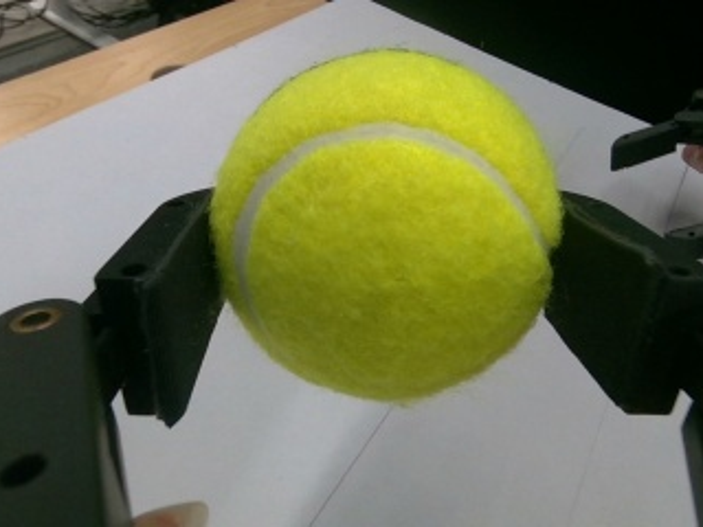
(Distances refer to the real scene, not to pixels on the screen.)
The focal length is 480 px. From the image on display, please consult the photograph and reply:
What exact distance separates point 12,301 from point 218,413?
0.124 m

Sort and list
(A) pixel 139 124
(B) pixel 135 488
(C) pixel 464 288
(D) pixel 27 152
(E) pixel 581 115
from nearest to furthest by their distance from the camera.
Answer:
(C) pixel 464 288, (B) pixel 135 488, (D) pixel 27 152, (A) pixel 139 124, (E) pixel 581 115

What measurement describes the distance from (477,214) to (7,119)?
41.6 centimetres

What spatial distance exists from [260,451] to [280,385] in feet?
0.107

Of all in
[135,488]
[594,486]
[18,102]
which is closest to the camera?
[135,488]

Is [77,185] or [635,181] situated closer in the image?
[77,185]

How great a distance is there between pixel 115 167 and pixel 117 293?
0.279 meters

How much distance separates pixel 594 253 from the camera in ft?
0.280

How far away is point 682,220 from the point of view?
0.373m

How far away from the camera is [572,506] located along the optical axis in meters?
0.216

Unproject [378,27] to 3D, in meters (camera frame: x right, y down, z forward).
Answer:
(0.030, -0.257, 0.516)

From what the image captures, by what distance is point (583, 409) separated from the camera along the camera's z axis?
24.9 centimetres

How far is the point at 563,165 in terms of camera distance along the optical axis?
397 millimetres

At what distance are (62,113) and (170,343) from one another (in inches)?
15.08

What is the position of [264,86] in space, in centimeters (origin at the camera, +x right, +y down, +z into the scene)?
(-7.4, -15.2, 40.5)

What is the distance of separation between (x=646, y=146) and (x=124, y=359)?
344 mm

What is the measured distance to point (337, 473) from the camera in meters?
0.208

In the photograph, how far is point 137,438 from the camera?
0.205 m

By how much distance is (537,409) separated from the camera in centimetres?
24.5

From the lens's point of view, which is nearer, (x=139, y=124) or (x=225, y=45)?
(x=139, y=124)

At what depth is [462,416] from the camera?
0.236m

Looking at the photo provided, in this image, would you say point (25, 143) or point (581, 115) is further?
point (581, 115)

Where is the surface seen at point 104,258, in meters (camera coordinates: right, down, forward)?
(-0.138, -0.003, 0.264)
